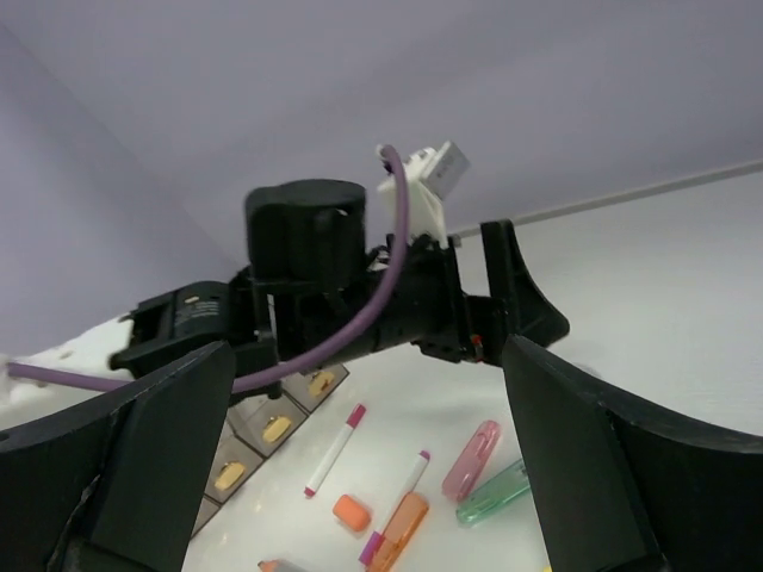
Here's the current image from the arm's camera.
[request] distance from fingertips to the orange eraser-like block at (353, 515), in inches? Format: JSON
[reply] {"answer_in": 15.3}
